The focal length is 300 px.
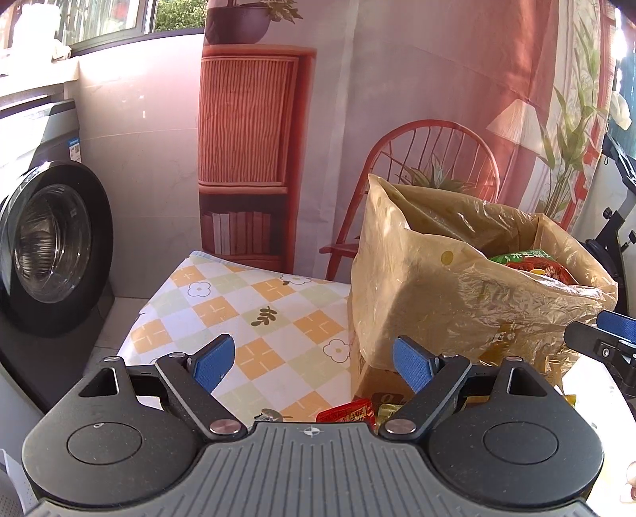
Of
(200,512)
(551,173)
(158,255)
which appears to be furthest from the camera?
(158,255)

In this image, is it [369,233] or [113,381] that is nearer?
[113,381]

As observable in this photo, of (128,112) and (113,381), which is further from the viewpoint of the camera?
(128,112)

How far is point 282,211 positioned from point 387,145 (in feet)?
0.86

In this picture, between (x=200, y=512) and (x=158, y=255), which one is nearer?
(x=200, y=512)

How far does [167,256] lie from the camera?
100.3cm

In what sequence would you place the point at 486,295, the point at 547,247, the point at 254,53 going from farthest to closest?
the point at 254,53
the point at 547,247
the point at 486,295

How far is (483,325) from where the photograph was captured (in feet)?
0.73

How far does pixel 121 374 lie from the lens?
0.248 feet

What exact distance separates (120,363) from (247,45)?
1.784 ft

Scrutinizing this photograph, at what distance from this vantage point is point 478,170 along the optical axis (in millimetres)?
623

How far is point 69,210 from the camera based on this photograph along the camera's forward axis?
2.195 feet

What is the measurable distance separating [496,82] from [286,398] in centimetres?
76.1

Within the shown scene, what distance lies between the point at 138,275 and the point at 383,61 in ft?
3.58

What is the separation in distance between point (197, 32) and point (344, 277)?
81.9 cm

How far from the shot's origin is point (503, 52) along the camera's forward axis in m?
0.44

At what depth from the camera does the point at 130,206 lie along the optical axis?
86.9 centimetres

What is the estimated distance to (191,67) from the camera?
25.77 inches

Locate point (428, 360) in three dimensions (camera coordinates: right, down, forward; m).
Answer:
(0.043, 0.034, 0.100)

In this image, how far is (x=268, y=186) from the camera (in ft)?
1.89

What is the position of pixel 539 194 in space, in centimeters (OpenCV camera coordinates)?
(68.9, -22.7, 68.8)

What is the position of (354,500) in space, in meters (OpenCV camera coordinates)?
(0.007, 0.040, 0.040)

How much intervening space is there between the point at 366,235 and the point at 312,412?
0.22 metres
